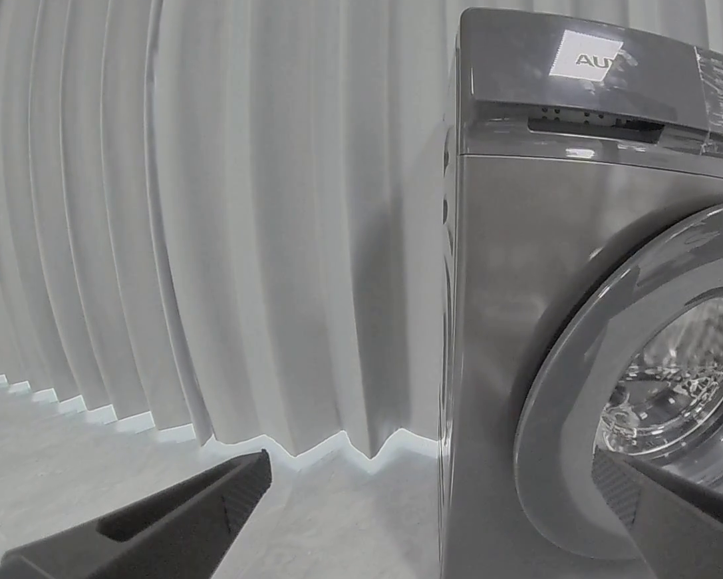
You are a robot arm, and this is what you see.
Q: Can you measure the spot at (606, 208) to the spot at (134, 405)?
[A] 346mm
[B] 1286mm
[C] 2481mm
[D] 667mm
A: [B] 1286mm
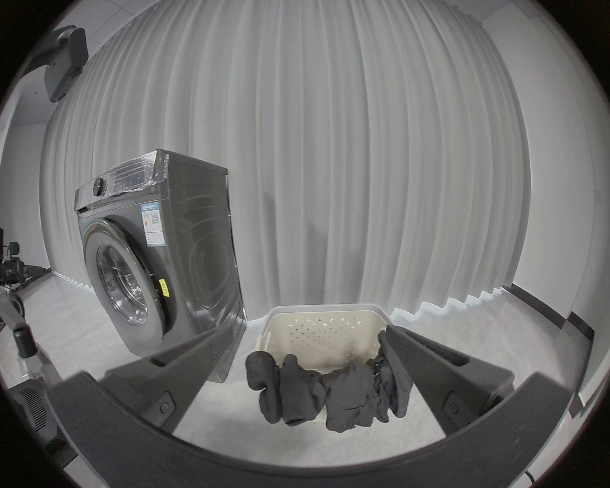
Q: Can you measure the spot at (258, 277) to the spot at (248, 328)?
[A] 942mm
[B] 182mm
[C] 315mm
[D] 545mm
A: [C] 315mm
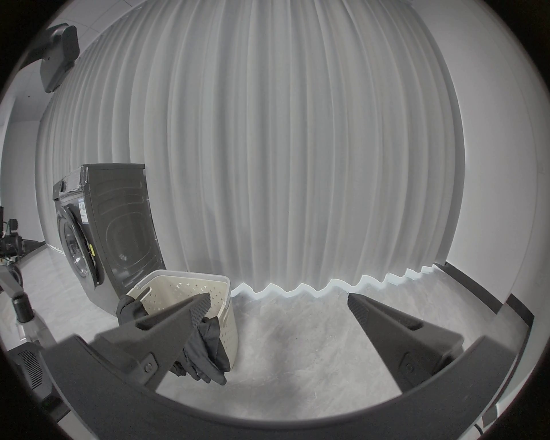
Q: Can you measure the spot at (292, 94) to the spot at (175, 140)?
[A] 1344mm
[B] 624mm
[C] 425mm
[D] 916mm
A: [B] 624mm
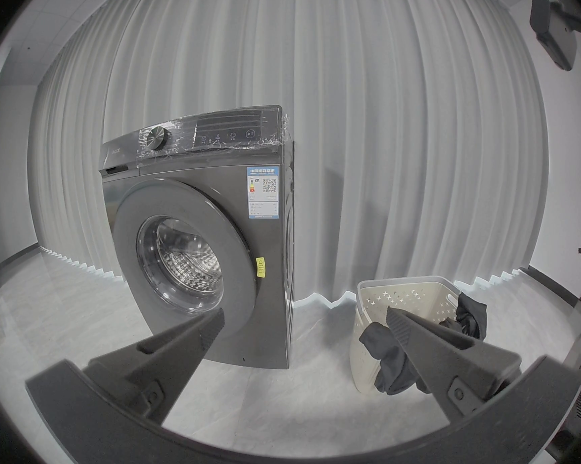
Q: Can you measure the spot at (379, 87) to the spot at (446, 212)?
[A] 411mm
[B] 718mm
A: [B] 718mm
